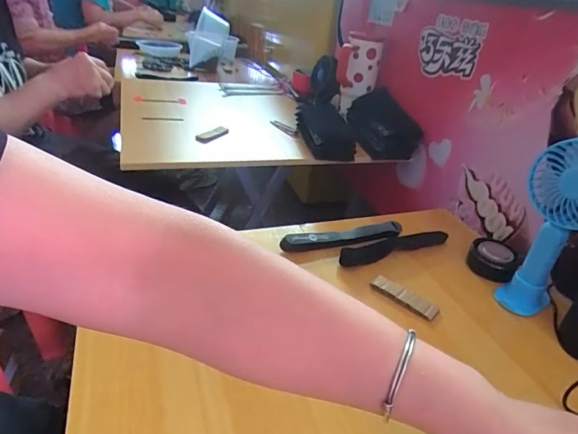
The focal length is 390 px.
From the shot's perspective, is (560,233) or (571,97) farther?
(571,97)

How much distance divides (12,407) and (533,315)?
614mm

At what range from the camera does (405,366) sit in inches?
8.68

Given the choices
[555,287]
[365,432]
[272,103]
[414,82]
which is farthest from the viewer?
[272,103]

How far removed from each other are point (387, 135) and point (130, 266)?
0.753m

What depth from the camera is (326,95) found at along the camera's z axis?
3.869 feet

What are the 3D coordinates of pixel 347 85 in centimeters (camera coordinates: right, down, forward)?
(16.6, -36.8, 107.5)

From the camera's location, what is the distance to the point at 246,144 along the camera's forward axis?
1.015m

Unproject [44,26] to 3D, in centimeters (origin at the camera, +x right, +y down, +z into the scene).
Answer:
(-139.5, -109.4, 230.6)

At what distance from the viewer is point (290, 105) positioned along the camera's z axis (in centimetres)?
124.4

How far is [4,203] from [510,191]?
70.5cm

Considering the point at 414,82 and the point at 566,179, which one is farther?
the point at 414,82

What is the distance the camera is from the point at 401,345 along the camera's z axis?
22.8cm

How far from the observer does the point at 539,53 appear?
2.167 feet

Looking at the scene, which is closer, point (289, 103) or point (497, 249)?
point (497, 249)

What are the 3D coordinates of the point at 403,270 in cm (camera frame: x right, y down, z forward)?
(16.9, 7.8, 56.3)

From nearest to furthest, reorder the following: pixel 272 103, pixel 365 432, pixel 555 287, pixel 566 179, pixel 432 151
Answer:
pixel 365 432, pixel 566 179, pixel 555 287, pixel 432 151, pixel 272 103

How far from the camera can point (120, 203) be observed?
224 millimetres

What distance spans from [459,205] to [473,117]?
0.605 ft

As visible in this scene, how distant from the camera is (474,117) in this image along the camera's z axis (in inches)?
30.68

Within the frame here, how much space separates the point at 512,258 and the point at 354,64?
71.6 cm

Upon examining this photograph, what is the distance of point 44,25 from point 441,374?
2820mm

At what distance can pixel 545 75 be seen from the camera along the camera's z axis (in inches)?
25.12
